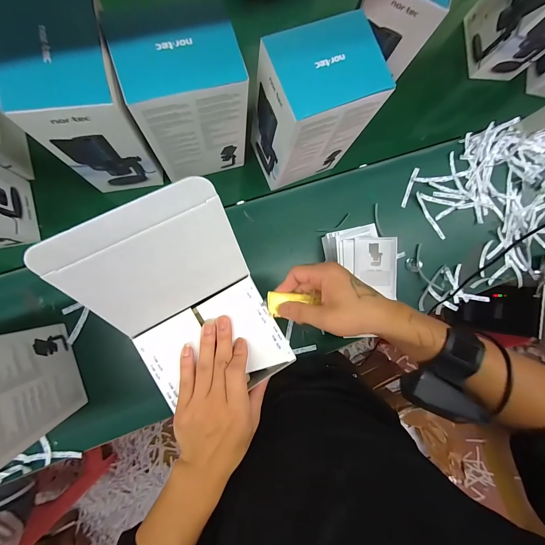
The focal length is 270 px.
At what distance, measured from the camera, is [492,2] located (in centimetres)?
58.0

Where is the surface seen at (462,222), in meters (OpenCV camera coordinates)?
(0.431, -0.112, 0.617)

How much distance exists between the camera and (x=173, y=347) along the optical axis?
0.30m

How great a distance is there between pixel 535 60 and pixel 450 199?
0.36 meters

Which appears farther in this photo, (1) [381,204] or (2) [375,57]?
(1) [381,204]

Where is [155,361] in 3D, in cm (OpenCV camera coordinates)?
(-12.6, 9.7, 29.0)

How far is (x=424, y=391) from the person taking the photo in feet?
0.96

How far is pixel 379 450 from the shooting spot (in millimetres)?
310

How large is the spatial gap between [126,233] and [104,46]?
0.863 feet

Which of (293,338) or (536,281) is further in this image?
(536,281)

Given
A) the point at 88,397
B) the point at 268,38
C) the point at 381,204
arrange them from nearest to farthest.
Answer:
the point at 268,38 < the point at 88,397 < the point at 381,204

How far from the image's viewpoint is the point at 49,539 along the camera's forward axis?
3.341 feet

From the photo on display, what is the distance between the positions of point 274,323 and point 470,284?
539mm

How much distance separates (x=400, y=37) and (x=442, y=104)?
0.47 m

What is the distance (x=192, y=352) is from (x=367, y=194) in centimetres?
48.8

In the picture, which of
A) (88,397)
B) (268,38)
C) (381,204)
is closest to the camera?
(268,38)

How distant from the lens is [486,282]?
613 millimetres

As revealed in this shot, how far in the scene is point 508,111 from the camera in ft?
2.32

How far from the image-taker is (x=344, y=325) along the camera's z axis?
27.4 cm

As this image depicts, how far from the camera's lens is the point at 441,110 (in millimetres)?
795

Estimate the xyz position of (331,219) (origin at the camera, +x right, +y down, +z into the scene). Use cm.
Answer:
(13.2, -11.7, 60.9)

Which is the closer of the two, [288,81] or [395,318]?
[395,318]

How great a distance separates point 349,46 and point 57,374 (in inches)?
24.73
